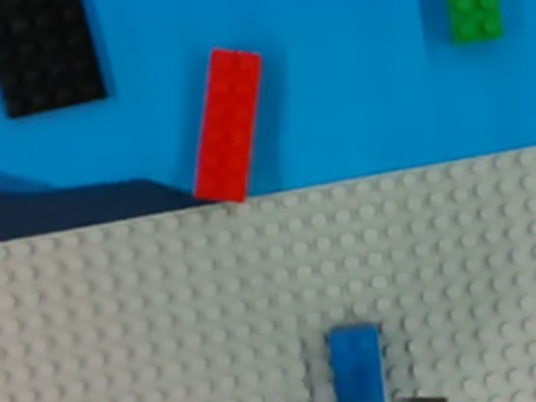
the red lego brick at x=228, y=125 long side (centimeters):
4.6
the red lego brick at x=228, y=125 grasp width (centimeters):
1.6
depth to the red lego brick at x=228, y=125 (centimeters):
28.4
